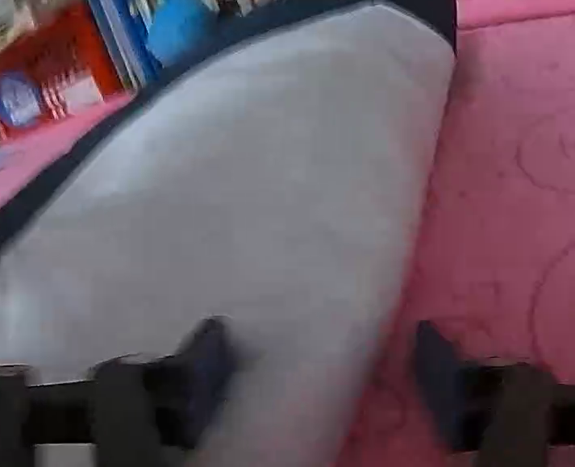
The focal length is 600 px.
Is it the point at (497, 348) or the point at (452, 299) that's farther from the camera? the point at (452, 299)
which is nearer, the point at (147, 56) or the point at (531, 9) the point at (531, 9)
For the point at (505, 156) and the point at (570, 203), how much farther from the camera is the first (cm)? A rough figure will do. about 5 cm
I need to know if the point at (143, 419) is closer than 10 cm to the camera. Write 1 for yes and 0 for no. 1
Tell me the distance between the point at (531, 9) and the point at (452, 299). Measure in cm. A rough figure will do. about 31 cm
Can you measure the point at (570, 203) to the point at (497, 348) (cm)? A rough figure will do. about 7 cm
